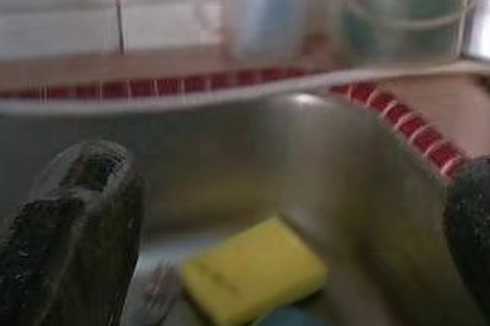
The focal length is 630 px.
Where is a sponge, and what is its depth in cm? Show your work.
Pixel: (261, 268)
Opposite edges: (196, 303), (306, 248)
Size in pixels = √((306 - 196)² + (303 - 248)²) = 123 px
Actual size ≈ 9.2 cm
Depth = focal length · actual size / size in pixels = 630 · 9.2 / 123 = 47.1 cm
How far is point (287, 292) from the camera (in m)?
0.44
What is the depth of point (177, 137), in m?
0.44
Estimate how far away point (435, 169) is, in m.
0.36
